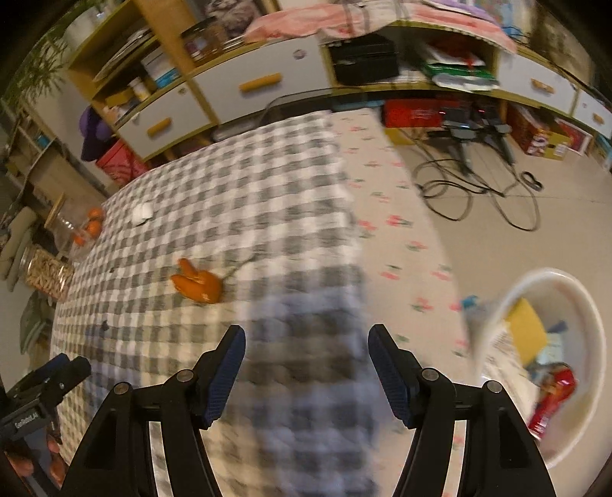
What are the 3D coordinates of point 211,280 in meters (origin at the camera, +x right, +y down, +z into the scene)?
(-0.078, 0.010, 0.181)

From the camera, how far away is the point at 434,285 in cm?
15.6

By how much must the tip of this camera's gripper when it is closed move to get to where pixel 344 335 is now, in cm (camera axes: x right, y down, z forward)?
(2.4, 0.8, 2.4)

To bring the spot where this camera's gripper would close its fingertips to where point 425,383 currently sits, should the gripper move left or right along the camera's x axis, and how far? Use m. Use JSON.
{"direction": "right", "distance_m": 0.040}

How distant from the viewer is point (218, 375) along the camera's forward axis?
78 mm

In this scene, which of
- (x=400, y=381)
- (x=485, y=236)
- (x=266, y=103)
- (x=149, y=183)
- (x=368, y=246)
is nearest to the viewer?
(x=400, y=381)

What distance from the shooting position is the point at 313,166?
0.757 ft

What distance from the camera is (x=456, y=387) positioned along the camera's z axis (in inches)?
2.65

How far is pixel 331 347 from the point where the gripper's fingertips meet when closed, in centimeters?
3.2

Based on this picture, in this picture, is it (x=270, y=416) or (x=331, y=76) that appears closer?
(x=270, y=416)

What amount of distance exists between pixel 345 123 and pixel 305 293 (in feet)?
0.766

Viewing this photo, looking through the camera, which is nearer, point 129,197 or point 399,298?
point 399,298

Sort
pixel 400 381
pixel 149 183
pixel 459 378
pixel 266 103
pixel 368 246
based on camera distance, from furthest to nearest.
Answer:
pixel 266 103, pixel 149 183, pixel 368 246, pixel 459 378, pixel 400 381

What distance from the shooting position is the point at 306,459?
121 mm

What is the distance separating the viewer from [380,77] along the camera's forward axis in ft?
1.584

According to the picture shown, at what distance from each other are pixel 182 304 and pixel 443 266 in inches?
9.09

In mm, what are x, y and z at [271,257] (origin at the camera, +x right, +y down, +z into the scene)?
(-30, -9, 196)

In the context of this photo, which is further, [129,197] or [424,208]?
[129,197]

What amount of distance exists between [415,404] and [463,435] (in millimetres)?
104

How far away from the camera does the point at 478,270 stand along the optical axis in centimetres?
42.8

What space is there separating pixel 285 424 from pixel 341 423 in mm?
38

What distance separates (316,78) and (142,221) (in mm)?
562

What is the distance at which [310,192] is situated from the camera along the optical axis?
0.707 feet

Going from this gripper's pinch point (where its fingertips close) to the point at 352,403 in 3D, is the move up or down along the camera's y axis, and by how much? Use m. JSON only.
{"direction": "down", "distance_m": 0.050}

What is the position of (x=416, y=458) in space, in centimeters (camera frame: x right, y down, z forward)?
(2.7, 4.7, 4.0)

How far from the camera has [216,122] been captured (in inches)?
24.04

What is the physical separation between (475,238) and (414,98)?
0.492m
